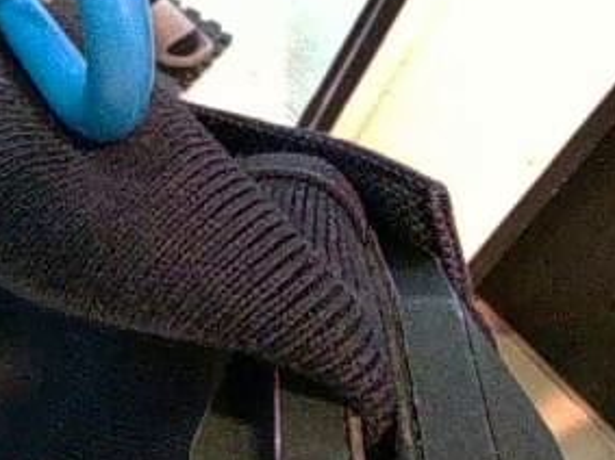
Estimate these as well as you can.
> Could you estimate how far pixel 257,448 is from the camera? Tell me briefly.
6.8 cm from the camera.
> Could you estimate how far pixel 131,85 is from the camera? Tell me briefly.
6.8 cm from the camera.
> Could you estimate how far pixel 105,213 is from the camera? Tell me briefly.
6.7 cm from the camera.
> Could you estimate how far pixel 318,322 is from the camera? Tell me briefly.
6.9 cm from the camera.
